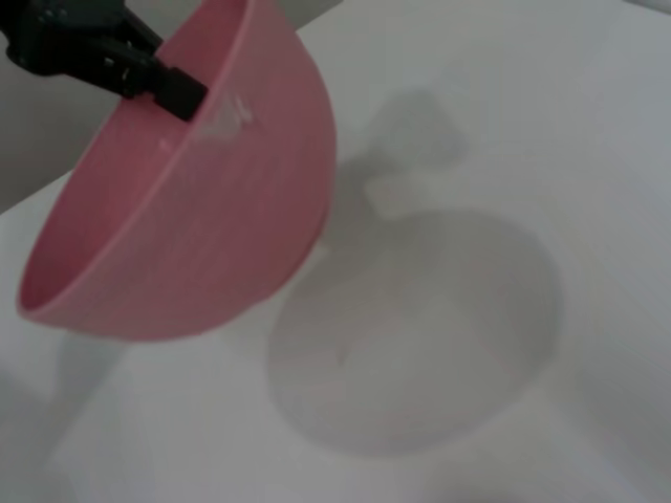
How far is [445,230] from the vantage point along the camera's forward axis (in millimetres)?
375

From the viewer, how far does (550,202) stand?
0.357 meters

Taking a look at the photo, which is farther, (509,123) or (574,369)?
(509,123)

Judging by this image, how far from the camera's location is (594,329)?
0.300 meters

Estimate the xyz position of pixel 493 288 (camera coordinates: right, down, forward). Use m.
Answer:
(0.080, 0.019, 0.337)

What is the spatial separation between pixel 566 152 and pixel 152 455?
0.291 m

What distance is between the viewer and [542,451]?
274 millimetres

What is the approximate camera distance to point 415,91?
1.546ft

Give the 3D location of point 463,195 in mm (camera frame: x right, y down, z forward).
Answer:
(74, -35, 386)

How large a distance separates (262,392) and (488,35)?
1.028ft

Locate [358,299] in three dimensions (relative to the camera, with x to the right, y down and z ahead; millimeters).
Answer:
(9, 27, 369)

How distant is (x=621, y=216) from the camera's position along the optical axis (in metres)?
0.334

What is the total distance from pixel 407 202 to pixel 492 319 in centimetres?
10.5

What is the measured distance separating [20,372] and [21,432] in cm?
5.4

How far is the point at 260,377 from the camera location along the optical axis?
1.175 ft

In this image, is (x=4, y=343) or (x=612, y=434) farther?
(x=4, y=343)

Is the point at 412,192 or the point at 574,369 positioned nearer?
the point at 574,369

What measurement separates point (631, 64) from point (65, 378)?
0.411 m

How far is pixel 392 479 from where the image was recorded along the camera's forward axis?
11.49 inches

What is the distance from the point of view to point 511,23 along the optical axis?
0.477 m

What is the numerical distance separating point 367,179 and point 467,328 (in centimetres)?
14.0
